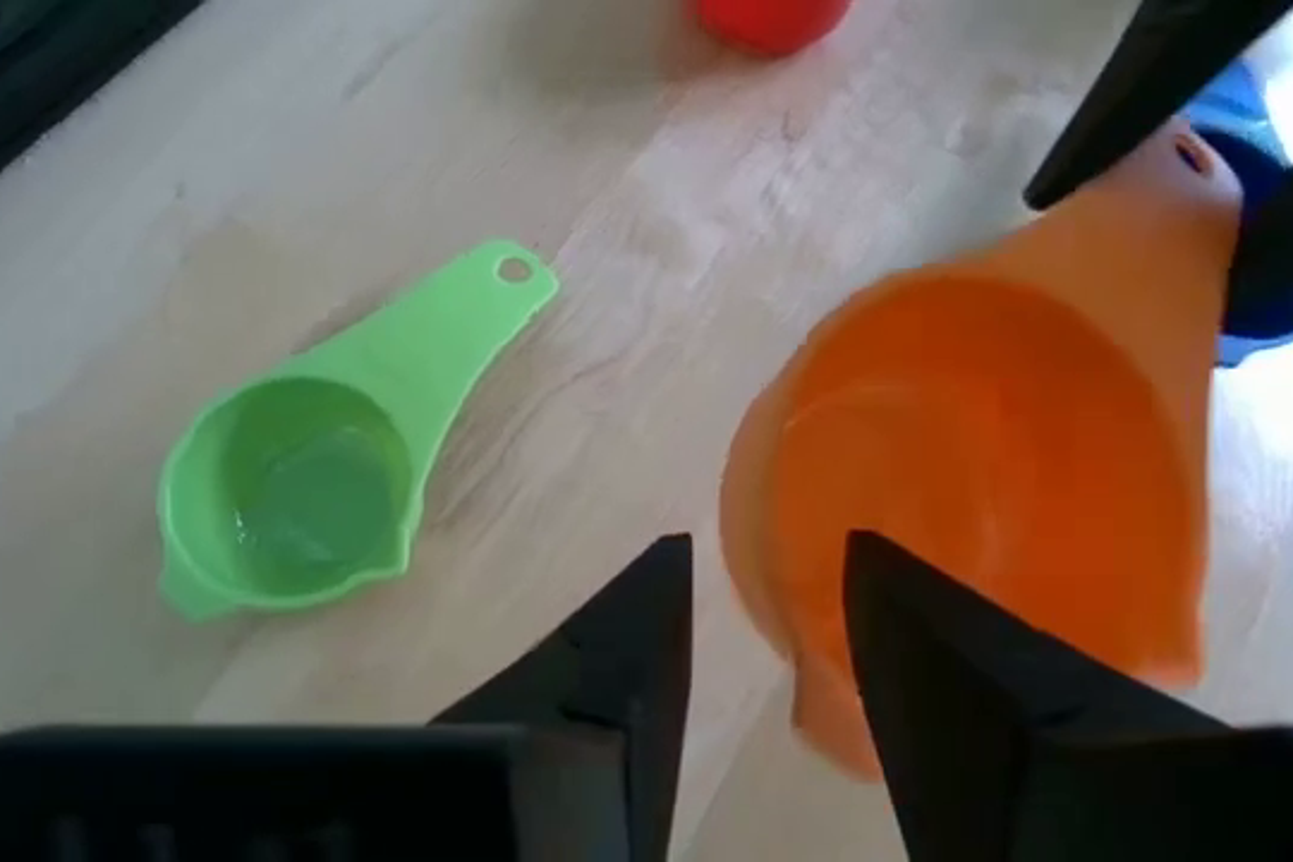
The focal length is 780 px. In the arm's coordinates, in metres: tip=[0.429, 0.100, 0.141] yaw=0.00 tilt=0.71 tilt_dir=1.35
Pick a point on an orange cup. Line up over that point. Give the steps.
Orange cup: pixel (975, 422)
Going straight down, the gripper lands at: (757, 581)
Gap right in the picture: about 0.048 m
Gap up in the picture: about 0.033 m
Picture right, in the arm's axes = (cos(yaw), sin(yaw)) = (cos(0.00), sin(0.00)) = (1.000, 0.000)
Picture up, in the arm's axes = (-sin(yaw), cos(yaw)) = (0.000, 1.000)
Move = gap right * picture right + gap up * picture up = 0.048 * (1.000, 0.000) + 0.033 * (0.000, 1.000) = (0.048, 0.033) m
Goal = tip + move = (0.429, 0.100) + (0.048, 0.033) = (0.477, 0.133) m
Length of the move = sqrt(0.048^2 + 0.033^2) = 0.058 m
Lined up before the move (within 0.02 m)? 0.058 >= 0.02, so no
